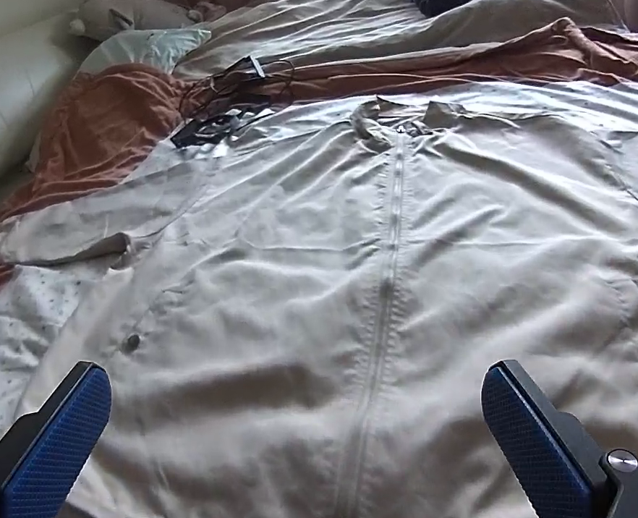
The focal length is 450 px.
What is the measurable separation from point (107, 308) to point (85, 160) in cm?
61.6

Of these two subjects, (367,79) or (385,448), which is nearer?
(385,448)

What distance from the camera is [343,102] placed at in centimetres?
85.9

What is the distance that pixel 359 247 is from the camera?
18.58 inches

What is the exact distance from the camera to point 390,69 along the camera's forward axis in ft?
3.023

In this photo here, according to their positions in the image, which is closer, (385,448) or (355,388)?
(385,448)

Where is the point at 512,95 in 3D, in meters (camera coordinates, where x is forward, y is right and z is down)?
(0.733, 0.364, -0.298)

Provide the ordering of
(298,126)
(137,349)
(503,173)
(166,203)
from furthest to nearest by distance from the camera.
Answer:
1. (298,126)
2. (166,203)
3. (503,173)
4. (137,349)

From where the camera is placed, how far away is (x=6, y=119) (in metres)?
0.971

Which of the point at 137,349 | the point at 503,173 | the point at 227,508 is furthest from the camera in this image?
the point at 503,173

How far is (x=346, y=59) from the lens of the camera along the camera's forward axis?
980mm

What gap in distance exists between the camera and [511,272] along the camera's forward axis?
0.380 meters

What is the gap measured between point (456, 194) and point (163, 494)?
448 millimetres

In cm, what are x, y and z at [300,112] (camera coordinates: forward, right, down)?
(85.6, -3.5, -29.3)

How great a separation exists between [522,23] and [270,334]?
101.3cm

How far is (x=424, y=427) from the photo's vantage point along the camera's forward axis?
0.269 metres

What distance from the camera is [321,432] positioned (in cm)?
28.8

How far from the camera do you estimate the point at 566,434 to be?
0.259 feet

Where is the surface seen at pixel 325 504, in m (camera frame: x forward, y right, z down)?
(0.248, 0.005, 0.154)

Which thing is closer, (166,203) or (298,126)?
(166,203)

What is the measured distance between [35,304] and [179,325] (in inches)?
9.78

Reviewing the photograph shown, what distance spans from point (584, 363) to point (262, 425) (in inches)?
9.52

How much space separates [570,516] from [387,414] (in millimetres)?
229
